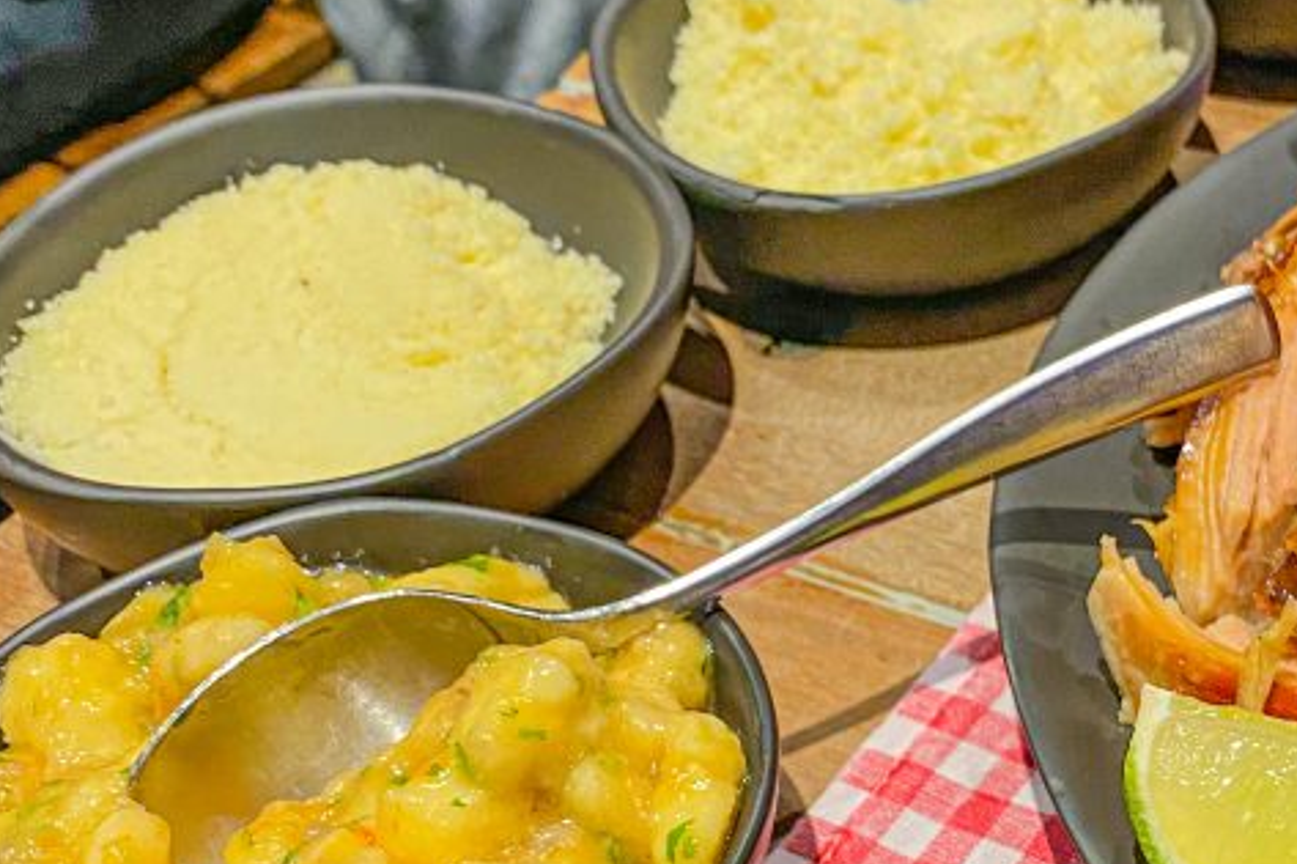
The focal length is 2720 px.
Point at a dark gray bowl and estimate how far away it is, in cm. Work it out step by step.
Location: (930, 215)
Edge pixels: (599, 91), (1199, 97)
Size in the image = sqrt((1199 - 599)**2 + (97 - 91)**2) = 600 px
Real size ~ 10.9 cm
Distance from the camera = focal length * real size / size in the image = 2720 * 10.9 / 600 = 49.4 cm
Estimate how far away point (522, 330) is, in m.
0.464
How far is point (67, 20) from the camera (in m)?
0.678
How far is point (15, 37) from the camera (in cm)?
66.8
